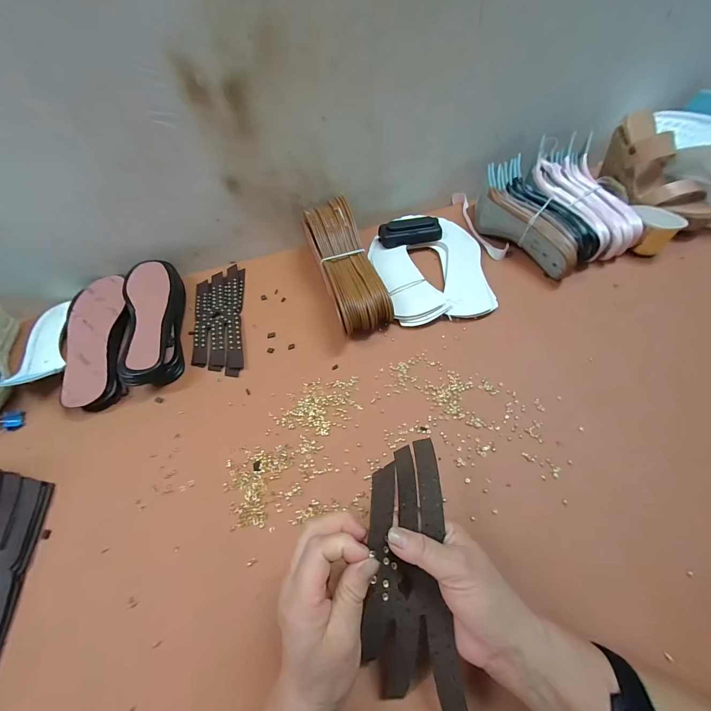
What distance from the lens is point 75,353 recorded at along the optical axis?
44.6 cm

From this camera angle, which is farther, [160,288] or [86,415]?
[160,288]

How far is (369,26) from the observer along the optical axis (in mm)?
406

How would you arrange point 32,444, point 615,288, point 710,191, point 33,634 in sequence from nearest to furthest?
point 33,634 < point 32,444 < point 615,288 < point 710,191

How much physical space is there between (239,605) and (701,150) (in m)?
0.948

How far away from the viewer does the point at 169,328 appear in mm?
454

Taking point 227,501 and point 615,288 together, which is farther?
point 615,288

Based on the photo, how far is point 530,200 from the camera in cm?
51.3

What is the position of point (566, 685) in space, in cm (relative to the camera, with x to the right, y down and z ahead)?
(13.6, 21.3, 20.4)

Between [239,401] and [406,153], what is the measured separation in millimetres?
488

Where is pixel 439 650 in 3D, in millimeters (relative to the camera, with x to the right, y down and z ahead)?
(61, 217, 232)

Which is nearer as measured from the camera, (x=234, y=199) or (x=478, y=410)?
(x=478, y=410)

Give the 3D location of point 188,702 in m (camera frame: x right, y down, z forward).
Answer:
(-0.135, 0.280, 0.254)

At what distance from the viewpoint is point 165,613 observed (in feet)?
0.960

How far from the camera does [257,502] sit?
345mm

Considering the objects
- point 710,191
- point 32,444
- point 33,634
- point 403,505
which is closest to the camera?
point 403,505

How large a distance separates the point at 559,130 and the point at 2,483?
1.000 metres

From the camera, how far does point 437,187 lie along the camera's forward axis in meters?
0.610

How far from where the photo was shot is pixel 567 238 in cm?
47.8

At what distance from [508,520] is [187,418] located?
395 mm

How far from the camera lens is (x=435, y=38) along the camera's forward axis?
440 mm

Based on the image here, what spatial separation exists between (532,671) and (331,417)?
27.3cm

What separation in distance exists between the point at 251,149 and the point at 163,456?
438 millimetres
